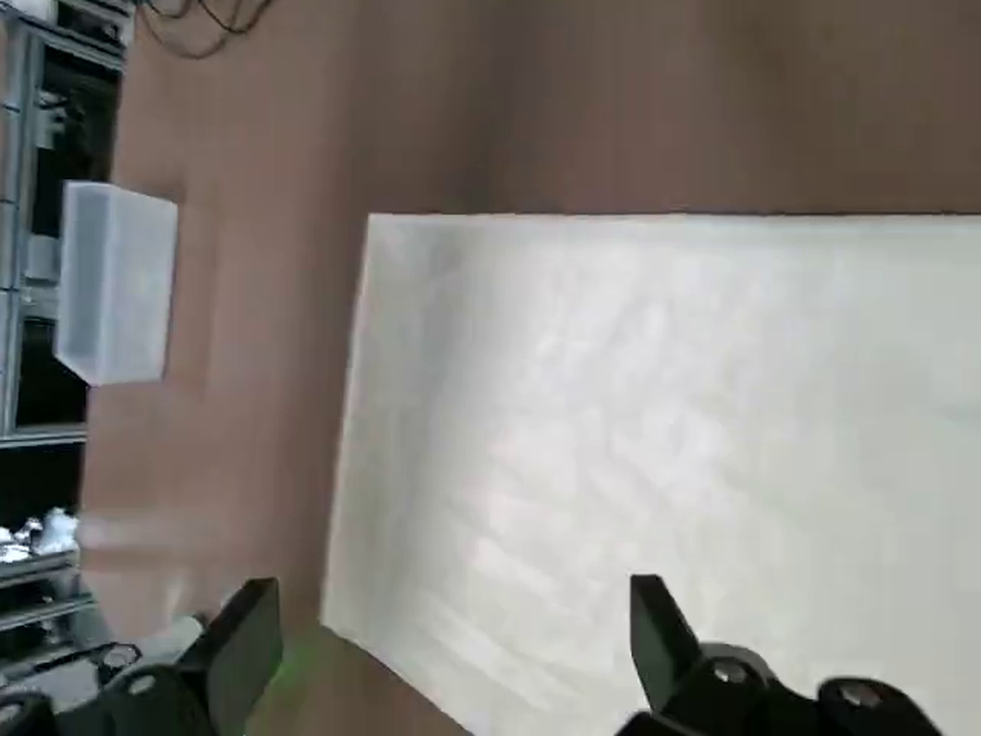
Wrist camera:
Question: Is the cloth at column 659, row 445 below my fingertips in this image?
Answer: no

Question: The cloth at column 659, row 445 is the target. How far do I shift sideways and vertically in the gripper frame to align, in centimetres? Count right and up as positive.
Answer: (12.6, -2.9)

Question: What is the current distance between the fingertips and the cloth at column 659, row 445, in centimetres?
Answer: 29.2

